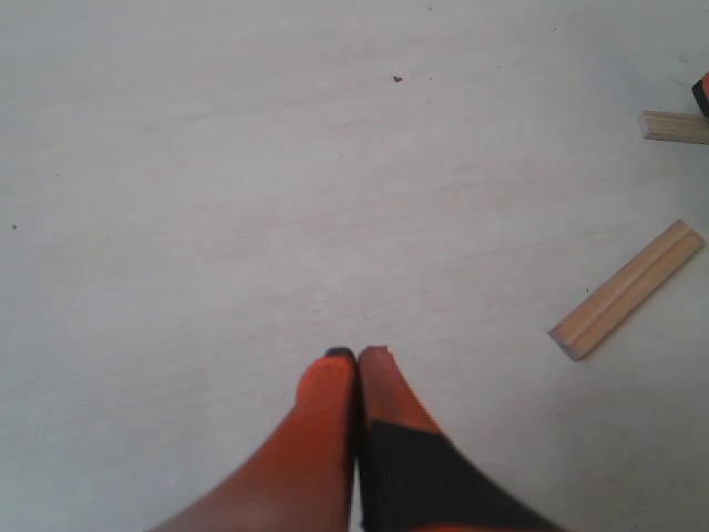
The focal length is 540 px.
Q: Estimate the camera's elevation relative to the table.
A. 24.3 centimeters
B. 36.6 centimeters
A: A
